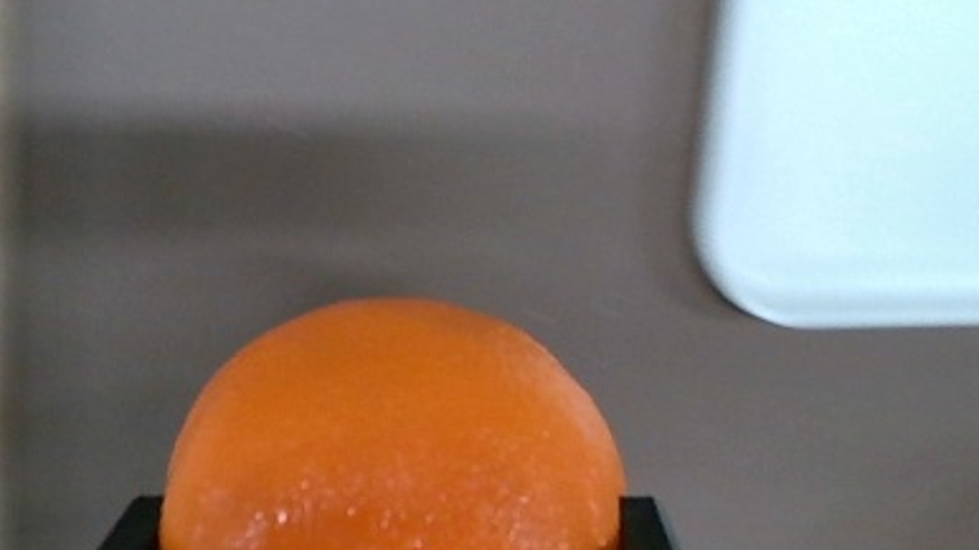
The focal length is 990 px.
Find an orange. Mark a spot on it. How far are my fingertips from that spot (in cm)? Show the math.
Where the fingertips would meet: at (395, 536), depth ≈ 16.4 cm
Orange: at (389, 510), depth ≈ 12.5 cm
Ahead = object depth - fingertip depth = 12.5 - 16.4 = -3.9 cm
Right of the fingertips ≈ 0.2 cm
Down from the fingertips ≈ -1.8 cm
Straight-line distance = √(ahead² + right² + down²) = √((-3.9)² + 0.2² + (-1.8)²) = 4.3 cm
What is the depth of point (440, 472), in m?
0.128
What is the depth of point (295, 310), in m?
0.269
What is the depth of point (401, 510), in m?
0.125
